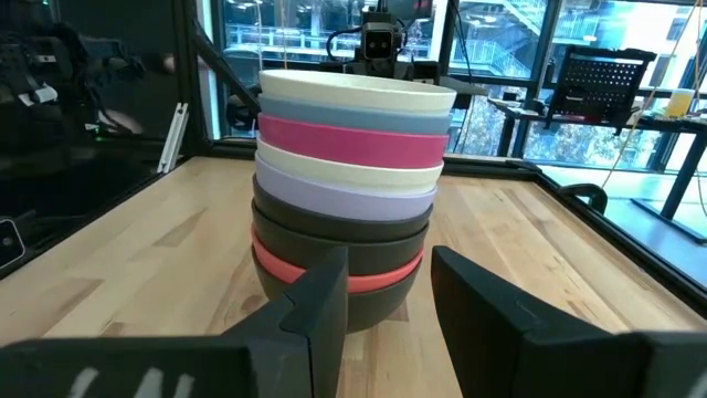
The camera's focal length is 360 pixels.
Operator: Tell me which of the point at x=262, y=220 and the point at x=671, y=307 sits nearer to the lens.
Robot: point at x=262, y=220
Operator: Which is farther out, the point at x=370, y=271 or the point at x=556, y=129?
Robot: point at x=556, y=129
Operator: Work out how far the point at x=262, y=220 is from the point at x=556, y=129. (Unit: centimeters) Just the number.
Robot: 394.5
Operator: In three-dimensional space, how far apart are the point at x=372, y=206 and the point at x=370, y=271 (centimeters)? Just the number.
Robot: 4.7
